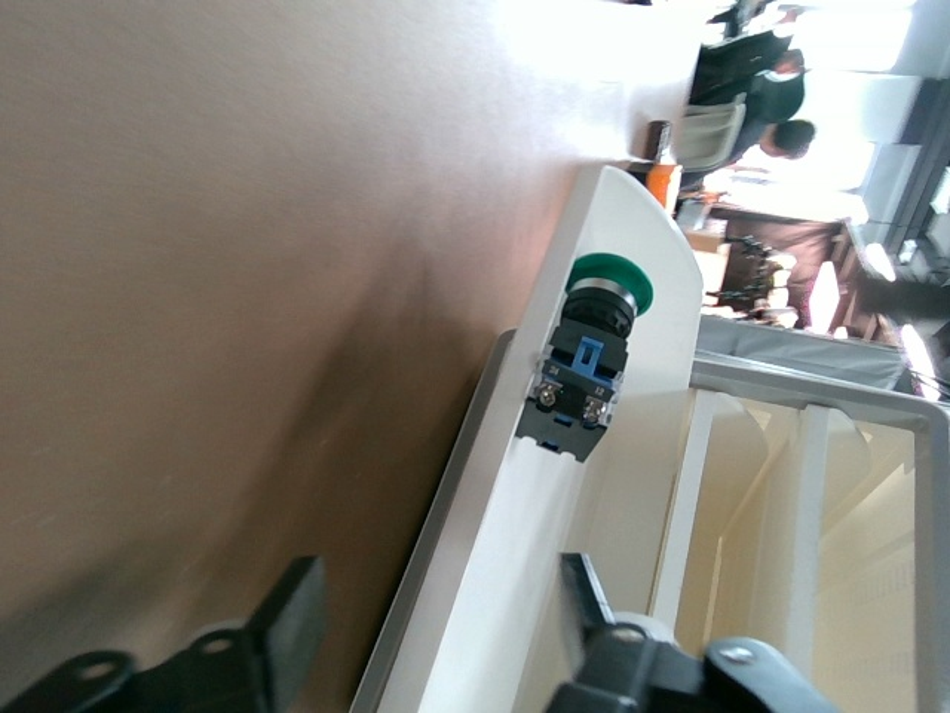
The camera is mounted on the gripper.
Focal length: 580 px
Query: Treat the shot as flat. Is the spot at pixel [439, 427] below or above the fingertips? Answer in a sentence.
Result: In the shot, the spot at pixel [439, 427] is above the fingertips.
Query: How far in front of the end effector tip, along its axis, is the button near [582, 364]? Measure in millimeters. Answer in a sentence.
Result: The button near [582, 364] lies ahead of the gripper tips, along the gripper axis, by 99 mm.
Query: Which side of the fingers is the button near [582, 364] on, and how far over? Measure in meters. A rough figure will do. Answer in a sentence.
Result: To line the gripper up with the button near [582, 364], it needs to move 0.06 m to the right.
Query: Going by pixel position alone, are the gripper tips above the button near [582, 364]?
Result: No.
